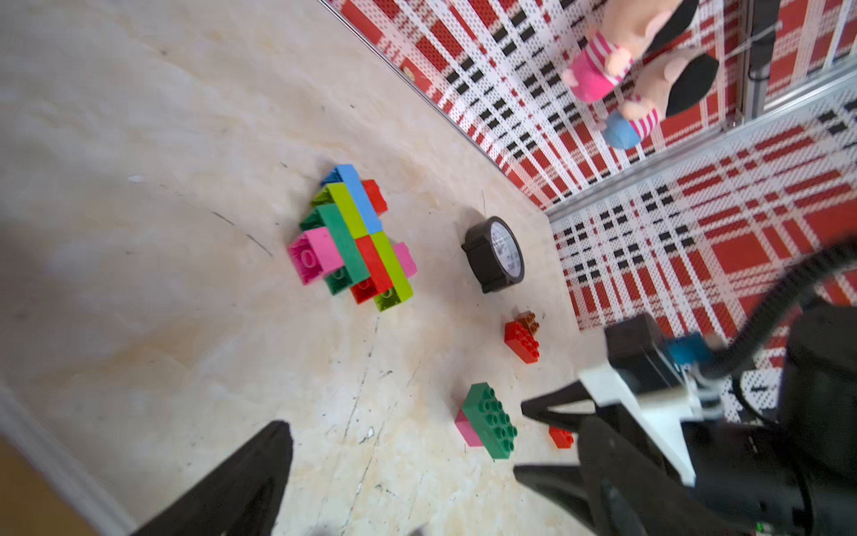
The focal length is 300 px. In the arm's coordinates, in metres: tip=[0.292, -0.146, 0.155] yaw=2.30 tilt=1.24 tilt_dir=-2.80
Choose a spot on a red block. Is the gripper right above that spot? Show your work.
Red block: pixel (522, 343)
Spot straight below the gripper: (250, 457)
Error right in the image ≈ 0.324 m
Error up in the image ≈ 0.148 m
Image right, in the arm's axes = (cos(yaw), sin(yaw)) = (cos(2.30), sin(2.30)) = (-0.666, 0.746)
Image up, in the arm's axes = (-sin(yaw), cos(yaw)) = (-0.746, -0.666)
Move = error right × image right + error up × image up = 0.324 × (-0.666, 0.746) + 0.148 × (-0.746, -0.666) = (-0.326, 0.143) m
New position = tip + move = (0.292, -0.146) + (-0.326, 0.143) = (-0.034, -0.003) m
Distance to move = √((-0.326)² + 0.143²) = 0.356 m
Lined up (within 0.02 m)? 0.356 ≥ 0.02, so no
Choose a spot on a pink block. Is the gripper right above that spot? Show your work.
Pink block: pixel (314, 253)
Spot straight below the gripper: (250, 457)
Error right in the image ≈ -0.005 m, after correcting for the viewing angle (in raw pixels, the point is right of the landing spot)
Error up in the image ≈ 0.121 m
Image right, in the arm's axes = (cos(yaw), sin(yaw)) = (cos(2.30), sin(2.30)) = (-0.666, 0.746)
Image up, in the arm's axes = (-sin(yaw), cos(yaw)) = (-0.746, -0.666)
Move = error right × image right + error up × image up = -0.005 × (-0.666, 0.746) + 0.121 × (-0.746, -0.666) = (-0.087, -0.084) m
New position = tip + move = (0.292, -0.146) + (-0.087, -0.084) = (0.205, -0.230) m
Distance to move = √((-0.087)² + (-0.084)²) = 0.121 m
Lined up (within 0.02 m)? 0.121 ≥ 0.02, so no
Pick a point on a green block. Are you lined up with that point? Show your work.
Green block: pixel (486, 416)
Spot straight below the gripper: (250, 457)
Error right in the image ≈ 0.195 m
Error up in the image ≈ 0.039 m
Image right, in the arm's axes = (cos(yaw), sin(yaw)) = (cos(2.30), sin(2.30)) = (-0.666, 0.746)
Image up, in the arm's axes = (-sin(yaw), cos(yaw)) = (-0.746, -0.666)
Move = error right × image right + error up × image up = 0.195 × (-0.666, 0.746) + 0.039 × (-0.746, -0.666) = (-0.159, 0.119) m
New position = tip + move = (0.292, -0.146) + (-0.159, 0.119) = (0.133, -0.027) m
Distance to move = √((-0.159)² + 0.119²) = 0.199 m
Lined up (within 0.02 m)? 0.199 ≥ 0.02, so no
